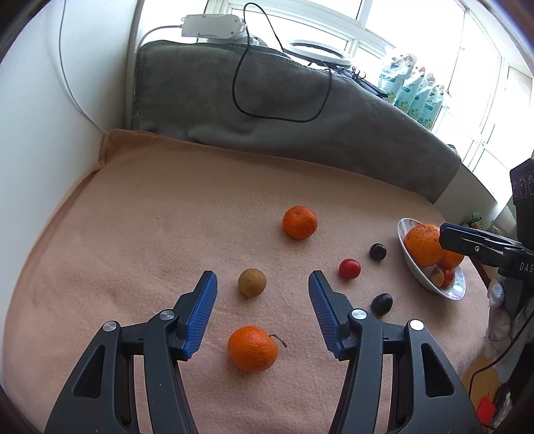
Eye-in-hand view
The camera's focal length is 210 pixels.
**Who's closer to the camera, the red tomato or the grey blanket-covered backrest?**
The red tomato.

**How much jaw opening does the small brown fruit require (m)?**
0.026 metres.

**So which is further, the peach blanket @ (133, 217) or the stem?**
The peach blanket.

